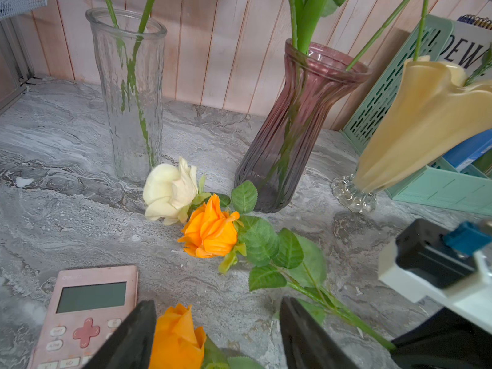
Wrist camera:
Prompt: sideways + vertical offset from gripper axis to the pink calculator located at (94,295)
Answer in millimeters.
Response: left 124, down 95

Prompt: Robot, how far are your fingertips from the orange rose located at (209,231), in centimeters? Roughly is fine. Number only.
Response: 10

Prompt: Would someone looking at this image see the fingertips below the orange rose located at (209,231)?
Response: yes

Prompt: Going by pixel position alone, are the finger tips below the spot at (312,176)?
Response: yes

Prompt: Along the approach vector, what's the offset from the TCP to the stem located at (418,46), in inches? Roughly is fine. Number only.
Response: 10

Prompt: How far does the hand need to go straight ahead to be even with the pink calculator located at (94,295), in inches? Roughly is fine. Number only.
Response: 3

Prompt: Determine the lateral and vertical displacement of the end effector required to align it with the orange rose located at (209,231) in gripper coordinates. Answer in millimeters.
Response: left 8, down 32

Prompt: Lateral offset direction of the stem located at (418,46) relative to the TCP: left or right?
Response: right

